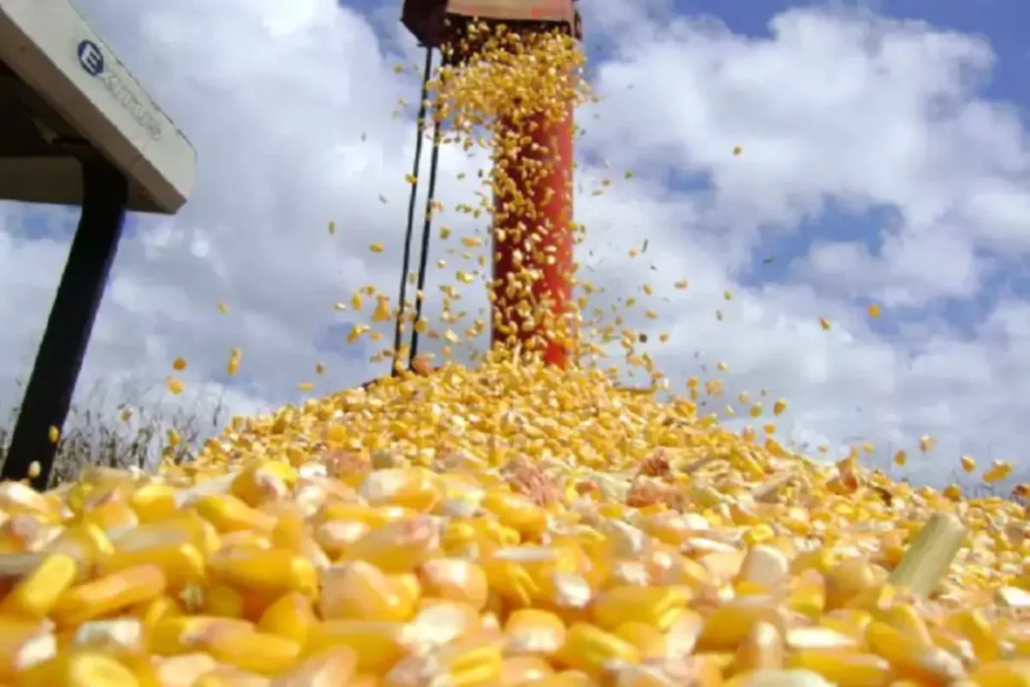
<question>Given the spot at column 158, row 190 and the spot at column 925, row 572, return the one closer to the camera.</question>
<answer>the spot at column 925, row 572</answer>
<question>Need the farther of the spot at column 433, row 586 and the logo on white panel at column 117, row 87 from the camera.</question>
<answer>the logo on white panel at column 117, row 87</answer>
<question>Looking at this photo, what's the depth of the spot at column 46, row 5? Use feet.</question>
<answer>10.6 ft</answer>
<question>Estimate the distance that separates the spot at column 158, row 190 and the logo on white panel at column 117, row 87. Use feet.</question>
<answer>1.0 ft</answer>
